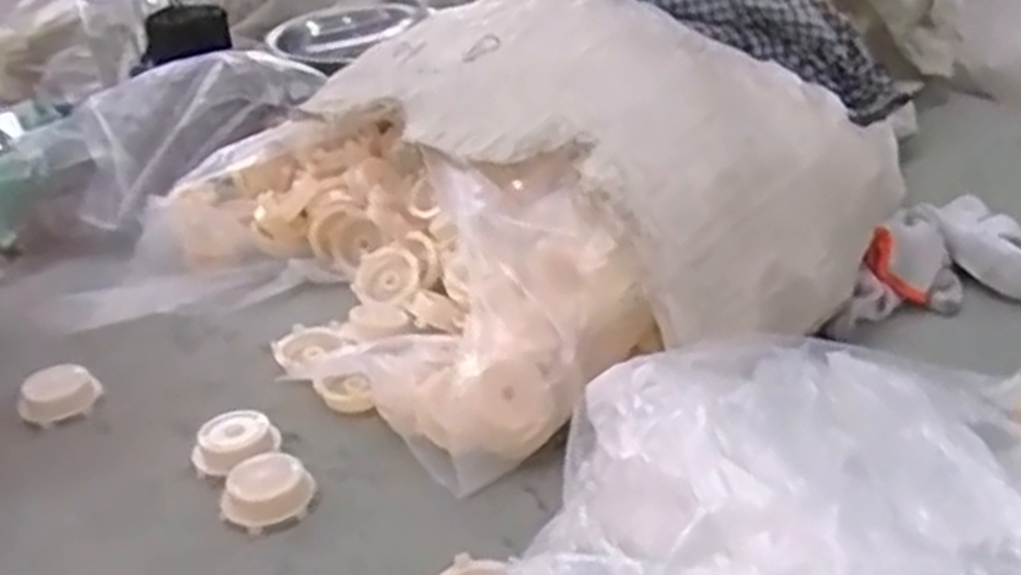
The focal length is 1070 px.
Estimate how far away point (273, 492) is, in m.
0.632
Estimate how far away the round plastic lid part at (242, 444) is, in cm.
68.1
